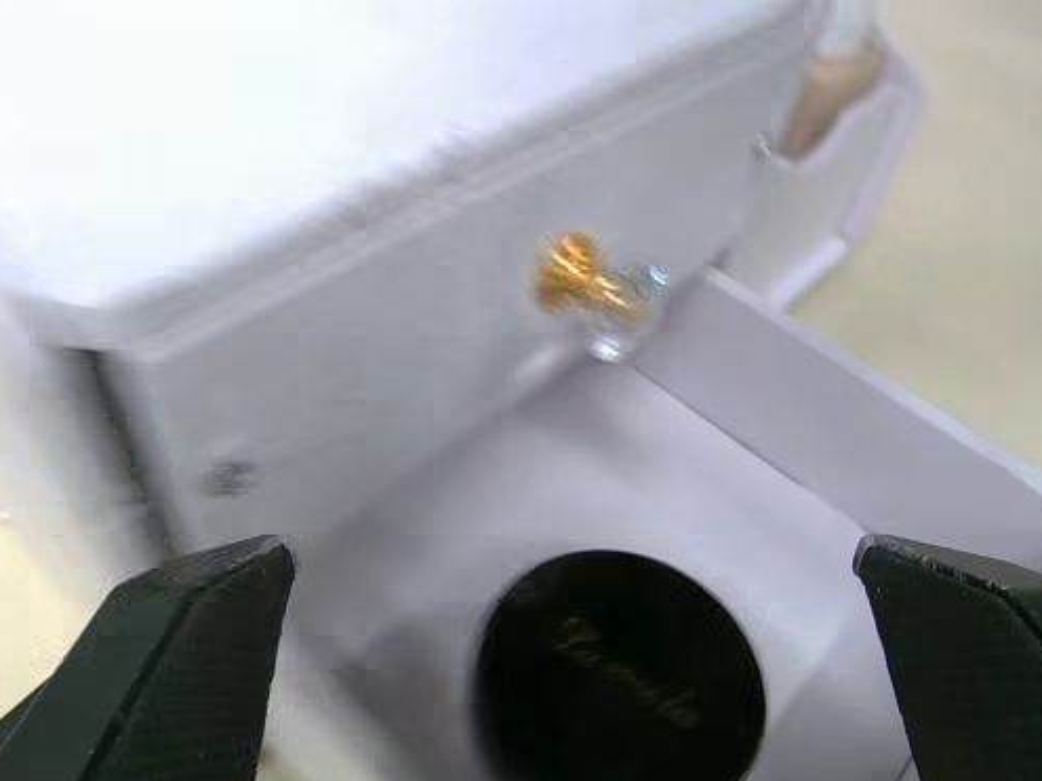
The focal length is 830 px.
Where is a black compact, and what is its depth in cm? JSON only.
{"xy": [622, 693], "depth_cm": 14.2}
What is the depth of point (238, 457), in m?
0.104
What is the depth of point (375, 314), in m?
0.109
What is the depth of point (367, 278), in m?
0.104
